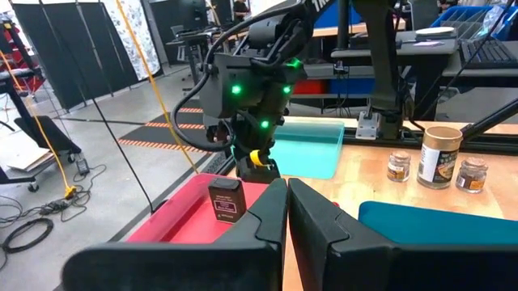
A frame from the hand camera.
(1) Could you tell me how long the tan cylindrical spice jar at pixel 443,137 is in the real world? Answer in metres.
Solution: 0.119 m
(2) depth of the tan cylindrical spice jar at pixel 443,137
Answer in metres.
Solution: 0.465 m
